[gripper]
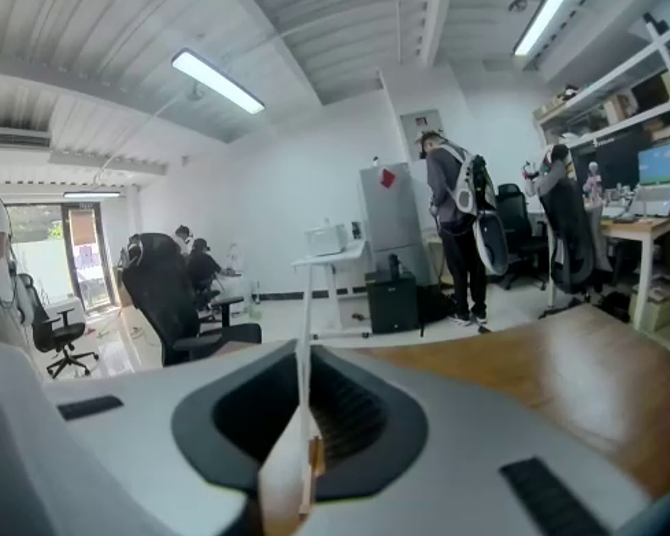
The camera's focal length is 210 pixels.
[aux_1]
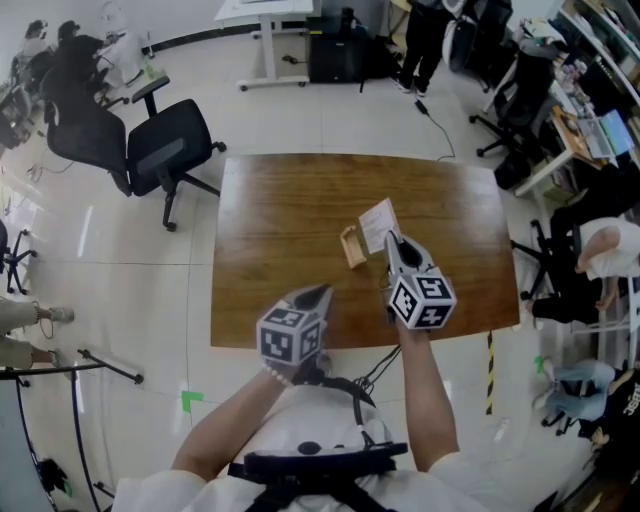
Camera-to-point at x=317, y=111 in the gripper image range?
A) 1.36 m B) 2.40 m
B
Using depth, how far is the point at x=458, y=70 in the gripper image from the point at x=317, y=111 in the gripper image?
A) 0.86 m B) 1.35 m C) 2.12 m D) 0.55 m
C
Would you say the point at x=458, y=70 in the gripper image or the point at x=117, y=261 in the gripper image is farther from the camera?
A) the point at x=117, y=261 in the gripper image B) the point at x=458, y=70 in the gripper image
A
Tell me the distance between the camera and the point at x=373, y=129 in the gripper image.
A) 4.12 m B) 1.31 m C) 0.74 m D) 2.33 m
D
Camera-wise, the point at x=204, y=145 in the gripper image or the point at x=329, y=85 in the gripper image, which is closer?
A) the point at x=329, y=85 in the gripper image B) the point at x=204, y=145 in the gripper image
A
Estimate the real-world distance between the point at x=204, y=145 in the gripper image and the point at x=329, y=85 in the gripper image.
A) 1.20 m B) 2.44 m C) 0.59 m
B
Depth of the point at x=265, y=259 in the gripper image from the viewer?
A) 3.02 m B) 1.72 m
A
